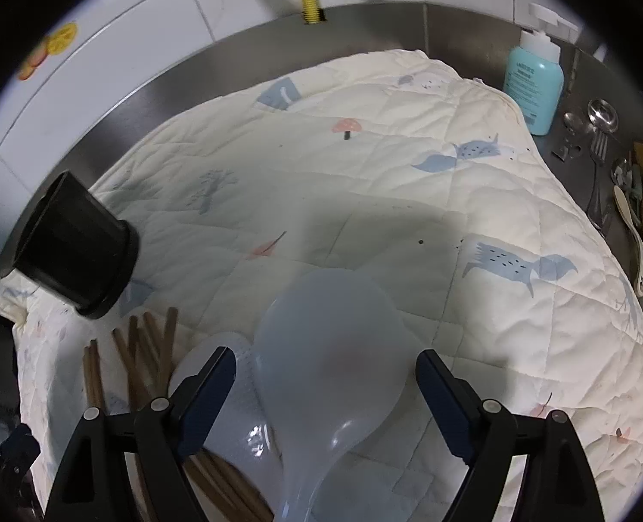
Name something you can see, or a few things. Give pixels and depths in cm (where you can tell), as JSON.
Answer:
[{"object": "large translucent white spoon", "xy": [332, 350], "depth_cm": 12.5}, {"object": "teal bottle", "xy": [534, 88]}]

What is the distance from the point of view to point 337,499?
0.091m

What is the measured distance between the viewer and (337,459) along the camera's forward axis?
0.337ft

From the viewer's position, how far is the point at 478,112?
7.31 inches

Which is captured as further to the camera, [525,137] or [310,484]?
[525,137]

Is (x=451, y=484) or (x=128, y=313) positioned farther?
(x=128, y=313)

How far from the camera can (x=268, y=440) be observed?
0.113m

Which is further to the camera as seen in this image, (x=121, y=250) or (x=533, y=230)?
(x=121, y=250)

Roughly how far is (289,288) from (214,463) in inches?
4.50

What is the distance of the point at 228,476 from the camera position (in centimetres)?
10.1

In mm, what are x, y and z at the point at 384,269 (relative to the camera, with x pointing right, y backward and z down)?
(37, -150, 5)

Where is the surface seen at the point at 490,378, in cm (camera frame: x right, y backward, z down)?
(8.7, -10.5, 5.9)

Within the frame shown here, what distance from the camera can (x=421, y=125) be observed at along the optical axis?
20.9cm

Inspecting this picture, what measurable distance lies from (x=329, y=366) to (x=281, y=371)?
25mm

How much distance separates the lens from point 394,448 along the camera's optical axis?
0.329 ft

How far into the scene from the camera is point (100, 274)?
17.3 centimetres

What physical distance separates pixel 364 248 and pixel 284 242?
0.053 meters

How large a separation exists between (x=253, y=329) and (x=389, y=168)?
0.493 feet
